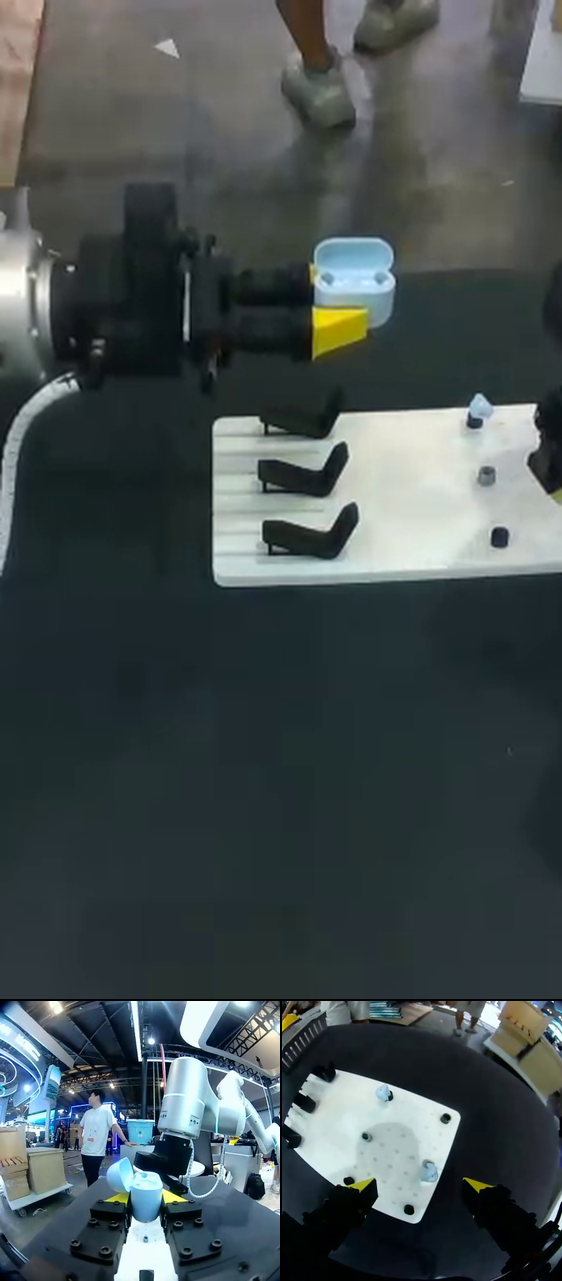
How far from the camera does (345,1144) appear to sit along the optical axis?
0.450 feet

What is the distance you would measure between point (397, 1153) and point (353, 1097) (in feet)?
0.334

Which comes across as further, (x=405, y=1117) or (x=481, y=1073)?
(x=481, y=1073)

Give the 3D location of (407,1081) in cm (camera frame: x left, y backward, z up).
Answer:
(2.2, -16.8, 8.9)

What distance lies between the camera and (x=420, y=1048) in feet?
0.602

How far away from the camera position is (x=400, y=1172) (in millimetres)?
140

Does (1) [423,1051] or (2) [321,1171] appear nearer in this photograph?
(2) [321,1171]

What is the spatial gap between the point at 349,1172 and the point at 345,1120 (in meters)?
0.068

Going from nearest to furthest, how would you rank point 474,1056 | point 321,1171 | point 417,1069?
point 321,1171
point 417,1069
point 474,1056

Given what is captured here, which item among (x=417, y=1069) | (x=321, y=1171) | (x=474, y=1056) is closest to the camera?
(x=321, y=1171)

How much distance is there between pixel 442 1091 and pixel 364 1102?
0.367 ft

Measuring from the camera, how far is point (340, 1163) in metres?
0.133

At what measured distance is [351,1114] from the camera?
0.471 ft

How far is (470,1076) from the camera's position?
0.184 meters

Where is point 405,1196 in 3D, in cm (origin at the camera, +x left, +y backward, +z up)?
(2.0, -13.6, -6.5)

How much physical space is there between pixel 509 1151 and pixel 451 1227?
5.96 inches

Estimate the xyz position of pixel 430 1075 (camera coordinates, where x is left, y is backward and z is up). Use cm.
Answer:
(-1.3, -17.4, 10.3)

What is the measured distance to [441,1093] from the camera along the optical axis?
0.560 feet

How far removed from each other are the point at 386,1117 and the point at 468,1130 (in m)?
0.113

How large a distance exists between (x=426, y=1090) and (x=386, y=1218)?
0.610 feet

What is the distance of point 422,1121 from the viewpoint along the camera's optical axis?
5.99 inches

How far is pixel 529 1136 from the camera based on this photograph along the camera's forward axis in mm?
182
